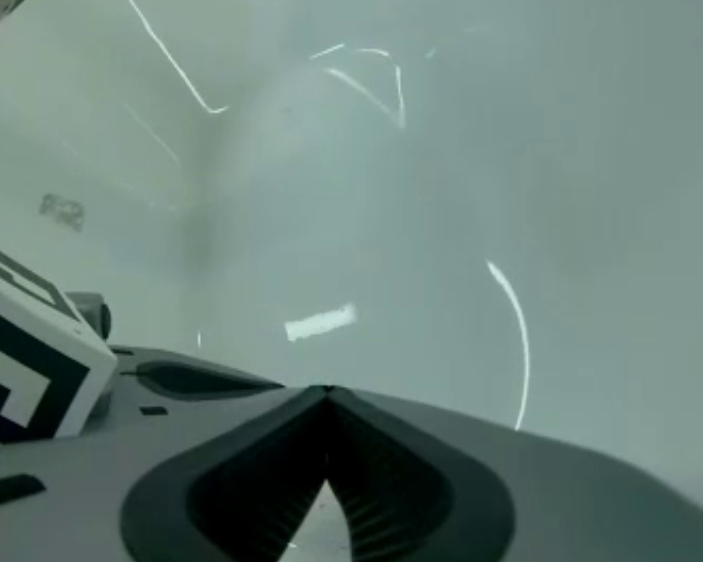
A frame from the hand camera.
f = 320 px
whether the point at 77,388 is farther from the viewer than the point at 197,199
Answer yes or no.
No.

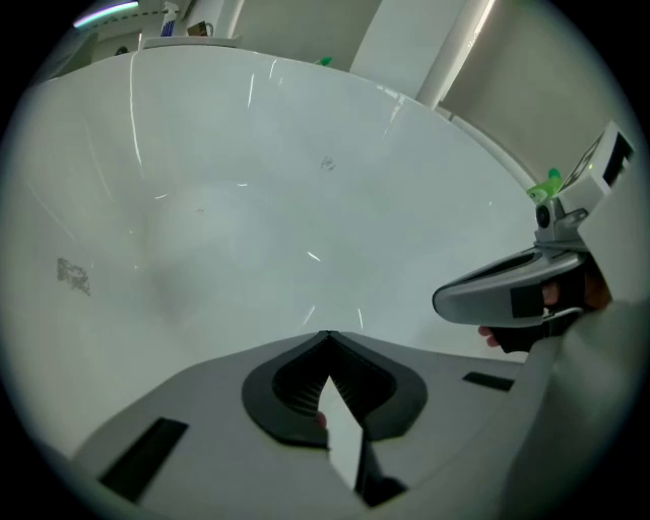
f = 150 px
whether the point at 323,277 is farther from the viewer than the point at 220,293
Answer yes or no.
Yes.

